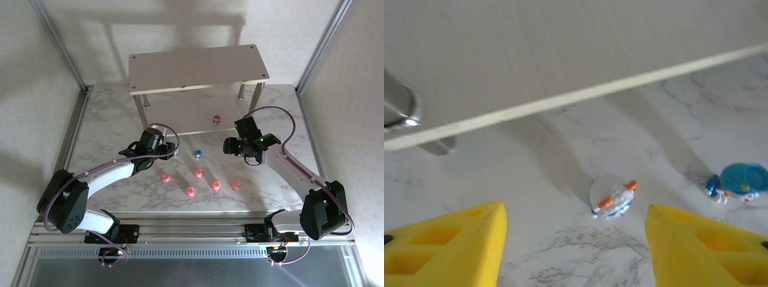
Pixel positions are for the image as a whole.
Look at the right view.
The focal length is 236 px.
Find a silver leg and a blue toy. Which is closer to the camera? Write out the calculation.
Silver leg: at (399, 108), depth: about 12.3 cm
Blue toy: at (742, 178), depth: about 16.9 cm
Depths: 12.3 < 16.9
Answer: silver leg
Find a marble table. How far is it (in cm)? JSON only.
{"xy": [666, 114], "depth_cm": 22.7}
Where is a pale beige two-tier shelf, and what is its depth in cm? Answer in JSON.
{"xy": [564, 48], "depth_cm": 15.6}
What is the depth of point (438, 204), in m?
0.18
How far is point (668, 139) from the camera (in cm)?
21.9
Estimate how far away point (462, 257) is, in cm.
6.1
